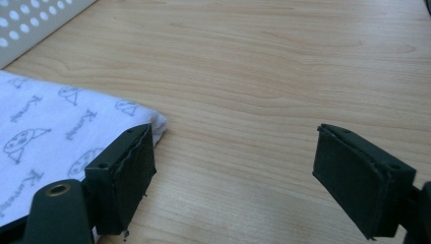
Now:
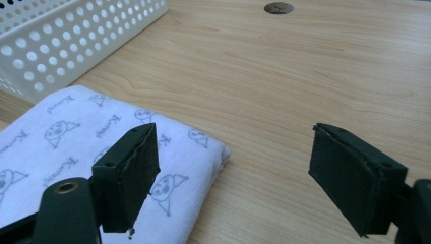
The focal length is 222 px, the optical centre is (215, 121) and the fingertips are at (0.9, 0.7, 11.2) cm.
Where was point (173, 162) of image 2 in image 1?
[96, 137]
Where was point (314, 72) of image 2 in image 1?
[263, 33]
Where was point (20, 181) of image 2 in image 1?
out of view
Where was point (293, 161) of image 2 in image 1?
[237, 123]
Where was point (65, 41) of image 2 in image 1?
out of view
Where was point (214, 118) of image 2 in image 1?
[155, 89]
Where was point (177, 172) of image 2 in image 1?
[98, 146]
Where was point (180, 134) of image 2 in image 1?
[107, 106]
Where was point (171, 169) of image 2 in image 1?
[93, 144]
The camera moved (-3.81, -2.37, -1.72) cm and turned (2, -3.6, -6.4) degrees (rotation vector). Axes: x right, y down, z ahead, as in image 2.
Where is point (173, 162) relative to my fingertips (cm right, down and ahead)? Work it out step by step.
In image 1: (96, 137)
Lens distortion: small
With the camera's turn undone = (96, 137) rotated by (-2, 3.6, 6.4) degrees = (112, 132)
Parallax in x = 112 - 173 = -61 px
Pixels from centre = 112 - 215 = -103 px
Depth = (focal length * move right - pixels from centre * move ahead) / parallax = (222 * (-3.81) - (-103) * (-1.72)) / (-61) = (-845.82 - 177.16) / (-61) = -1022.98 / (-61) = 16.8 cm
Right of the camera = (x - centre x) * depth / focal length = (173 - 215) * 16.8 / 222 = -3.2 cm
Down from the camera = (y - centre y) * depth / focal length = (162 - 121) * 16.8 / 222 = 3.1 cm
From the fingertips = (right, down, depth) - fingertips = (-3.2, 3.1, 16.8) - (0.9, 0.7, 11.2) = (-4.1, 2.4, 5.6) cm
Between the fingers? no
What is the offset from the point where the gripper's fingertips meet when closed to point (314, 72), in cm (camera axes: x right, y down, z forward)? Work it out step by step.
In image 1: (263, 33)
Lens distortion: small
With the camera's turn undone = (263, 33) rotated by (-2, 3.6, 6.4) degrees = (286, 47)
Parallax in x = 286 - 314 = -28 px
Pixels from centre = 286 - 215 = 71 px
Depth = (focal length * move right - pixels from centre * move ahead) / parallax = (222 * (-3.81) - 71 * (-1.72)) / (-28) = (-845.82 - (-122.12)) / (-28) = -723.7 / (-28) = 25.8 cm
Right of the camera: about 11.7 cm
Down from the camera: about -5.8 cm
From the fingertips = (right, down, depth) - fingertips = (11.7, -5.8, 25.8) - (0.9, 0.7, 11.2) = (10.8, -6.5, 14.6) cm
Between the fingers? no
